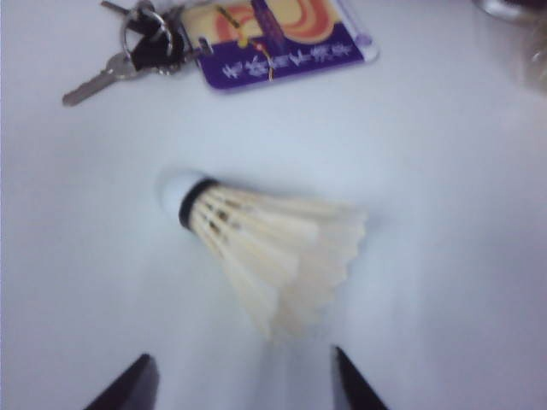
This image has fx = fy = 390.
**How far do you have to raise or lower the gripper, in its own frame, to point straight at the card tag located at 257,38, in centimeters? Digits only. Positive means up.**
5.4

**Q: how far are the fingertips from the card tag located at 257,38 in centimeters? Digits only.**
19.6

